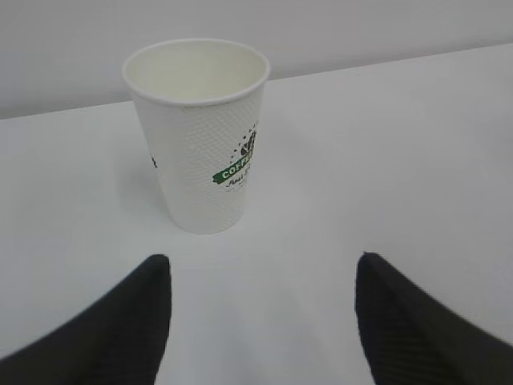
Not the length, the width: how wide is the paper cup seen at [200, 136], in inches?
About 2.8 in, judging by the image.
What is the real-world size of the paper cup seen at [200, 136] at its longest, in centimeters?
Best guess, 12.1 cm.
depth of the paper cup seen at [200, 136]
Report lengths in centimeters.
It's roughly 21.9 cm from the lens.
